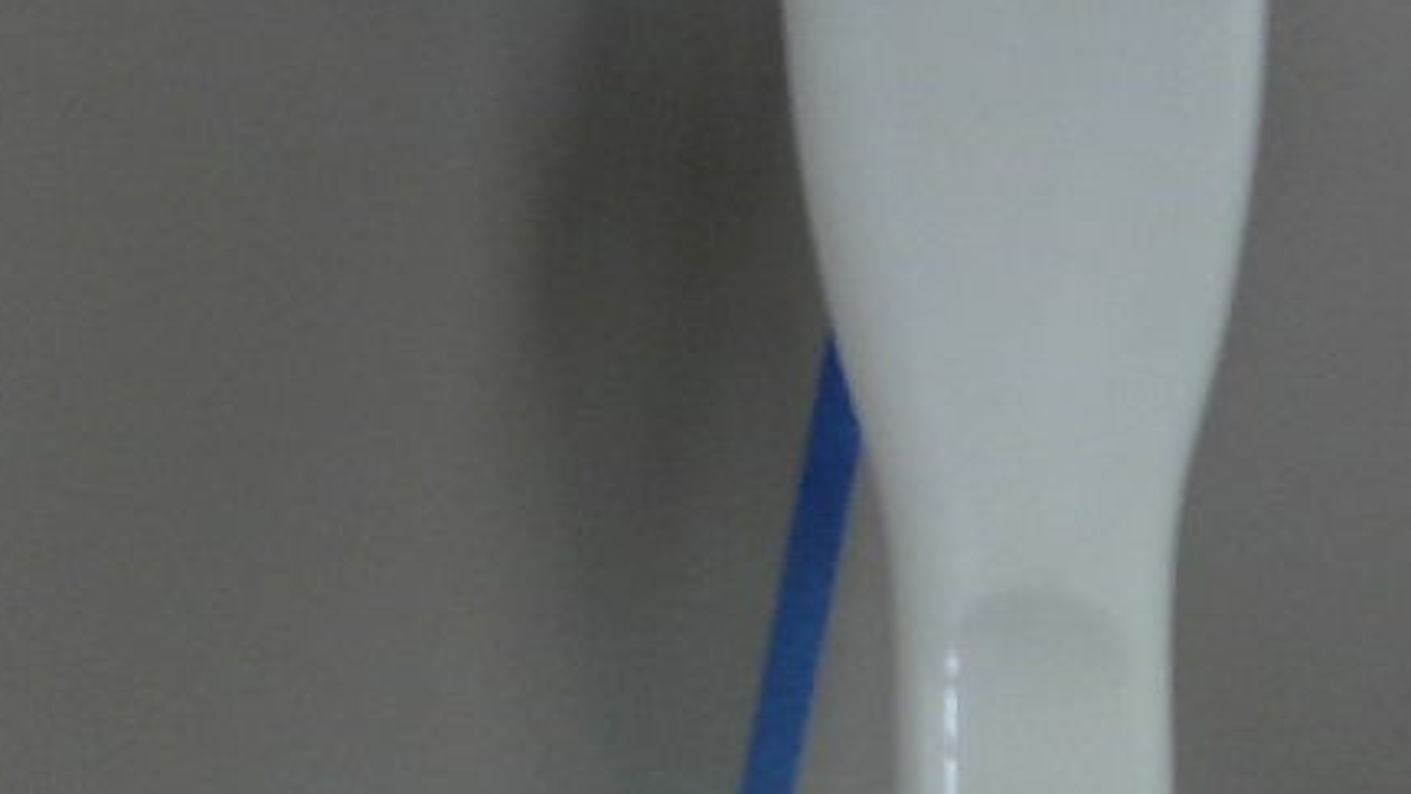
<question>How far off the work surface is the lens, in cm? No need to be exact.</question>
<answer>27 cm</answer>
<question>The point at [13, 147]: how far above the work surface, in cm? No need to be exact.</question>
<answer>0 cm</answer>
